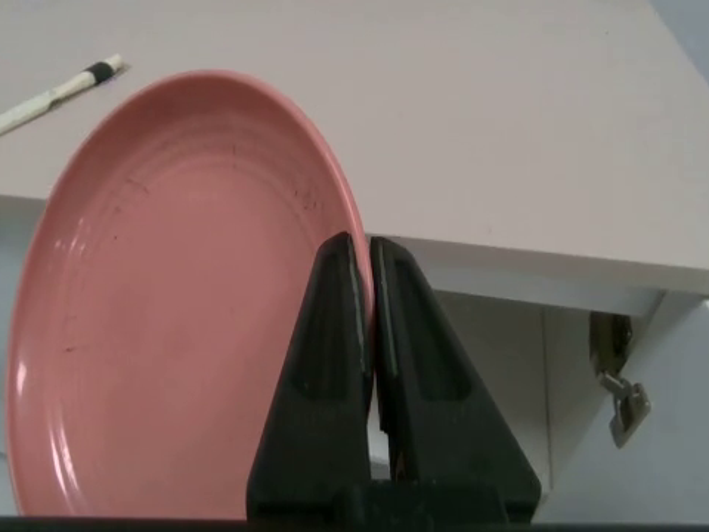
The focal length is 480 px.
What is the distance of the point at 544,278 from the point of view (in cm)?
31.3

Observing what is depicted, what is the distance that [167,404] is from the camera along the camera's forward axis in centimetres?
16.6

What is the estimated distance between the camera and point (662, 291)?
317 millimetres

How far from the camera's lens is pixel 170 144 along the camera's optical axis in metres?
0.173

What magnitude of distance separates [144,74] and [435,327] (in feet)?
1.963

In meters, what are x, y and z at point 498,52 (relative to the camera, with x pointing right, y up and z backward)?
(0.175, 0.261, -0.601)

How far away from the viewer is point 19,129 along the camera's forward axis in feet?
1.586

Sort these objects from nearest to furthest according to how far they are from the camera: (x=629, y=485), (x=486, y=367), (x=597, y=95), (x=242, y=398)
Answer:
(x=242, y=398)
(x=629, y=485)
(x=597, y=95)
(x=486, y=367)

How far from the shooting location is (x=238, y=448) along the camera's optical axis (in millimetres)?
147

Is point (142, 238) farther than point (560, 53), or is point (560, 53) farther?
point (560, 53)

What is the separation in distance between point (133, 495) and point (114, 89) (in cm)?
51.7

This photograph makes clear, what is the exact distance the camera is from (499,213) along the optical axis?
351 mm

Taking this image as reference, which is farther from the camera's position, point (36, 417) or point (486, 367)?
point (486, 367)

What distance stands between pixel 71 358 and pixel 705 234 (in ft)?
1.221

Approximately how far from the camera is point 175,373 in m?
0.166

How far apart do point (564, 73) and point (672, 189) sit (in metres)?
0.238

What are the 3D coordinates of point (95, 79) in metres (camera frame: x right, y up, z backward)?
(-0.307, 0.221, -0.551)

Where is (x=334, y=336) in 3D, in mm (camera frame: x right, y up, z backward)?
(-4, -14, -95)

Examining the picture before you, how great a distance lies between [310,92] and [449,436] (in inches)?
19.63

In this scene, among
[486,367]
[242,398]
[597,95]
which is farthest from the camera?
[486,367]

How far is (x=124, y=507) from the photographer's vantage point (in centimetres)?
16.1

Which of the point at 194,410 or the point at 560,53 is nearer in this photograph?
the point at 194,410

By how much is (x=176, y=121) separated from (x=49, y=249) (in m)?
0.079
